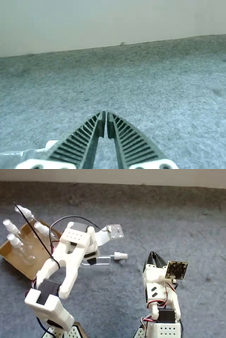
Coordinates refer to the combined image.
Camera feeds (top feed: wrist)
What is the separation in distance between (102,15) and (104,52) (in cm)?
8.9

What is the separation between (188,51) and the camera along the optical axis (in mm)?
379

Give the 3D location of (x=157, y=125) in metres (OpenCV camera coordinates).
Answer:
(0.059, 0.060, 0.233)

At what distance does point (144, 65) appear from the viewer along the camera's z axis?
0.356 meters

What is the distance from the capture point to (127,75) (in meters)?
0.336

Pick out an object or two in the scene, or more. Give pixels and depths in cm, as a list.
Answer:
- pale wall (106, 21): 40.7 cm

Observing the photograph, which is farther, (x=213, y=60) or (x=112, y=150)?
(x=213, y=60)

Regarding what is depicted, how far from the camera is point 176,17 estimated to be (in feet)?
1.321

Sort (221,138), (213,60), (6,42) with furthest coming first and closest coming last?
1. (6,42)
2. (213,60)
3. (221,138)

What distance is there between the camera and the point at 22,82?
35.7 cm

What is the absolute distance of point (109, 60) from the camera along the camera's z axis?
0.390 meters

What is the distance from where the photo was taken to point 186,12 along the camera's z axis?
395mm

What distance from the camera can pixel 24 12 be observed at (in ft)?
1.287

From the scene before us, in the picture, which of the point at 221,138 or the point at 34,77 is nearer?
the point at 221,138

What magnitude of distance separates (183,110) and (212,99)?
0.182 feet

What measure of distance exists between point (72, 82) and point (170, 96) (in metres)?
0.199

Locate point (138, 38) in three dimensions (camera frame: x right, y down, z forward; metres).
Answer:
(0.060, -0.126, 0.436)

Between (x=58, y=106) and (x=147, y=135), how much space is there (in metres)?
0.164
